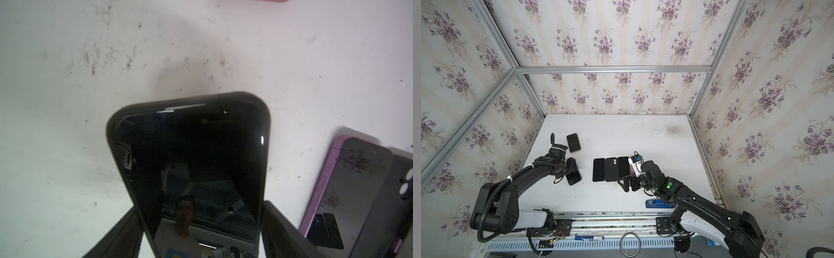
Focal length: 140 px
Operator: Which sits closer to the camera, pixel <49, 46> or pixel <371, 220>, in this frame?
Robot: Pixel <49, 46>
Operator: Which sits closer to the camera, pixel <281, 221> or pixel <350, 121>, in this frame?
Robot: Pixel <281, 221>
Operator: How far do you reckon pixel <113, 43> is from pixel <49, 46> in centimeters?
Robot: Approximately 3.8 cm
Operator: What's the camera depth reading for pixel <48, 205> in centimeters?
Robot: Approximately 10.5 cm
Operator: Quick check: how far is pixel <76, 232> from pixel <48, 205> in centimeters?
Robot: Approximately 2.8 cm
